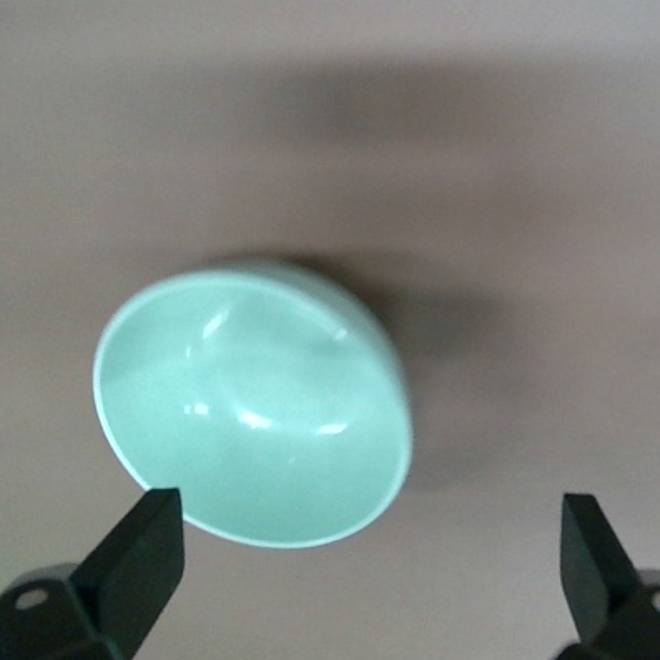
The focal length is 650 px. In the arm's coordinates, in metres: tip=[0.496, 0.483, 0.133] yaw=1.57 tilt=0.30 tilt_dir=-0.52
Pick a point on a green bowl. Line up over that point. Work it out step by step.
Green bowl: pixel (251, 393)
Going straight down, the gripper lands at: (437, 296)
Error right in the picture: about -0.085 m
Error up in the picture: about -0.047 m
Picture right, in the arm's axes = (cos(yaw), sin(yaw)) = (cos(1.57), sin(1.57)) = (0.001, 1.000)
Picture up, in the arm's axes = (-sin(yaw), cos(yaw)) = (-1.000, 0.001)
Move = error right * picture right + error up * picture up = -0.085 * (0.001, 1.000) + (-0.047) * (-1.000, 0.001) = (0.047, -0.085) m
New position = tip + move = (0.496, 0.483) + (0.047, -0.085) = (0.543, 0.398) m
Distance to move = sqrt(0.047^2 + (-0.085)^2) = 0.097 m
Lined up before moving (within 0.02 m)? 0.097 >= 0.02, so no
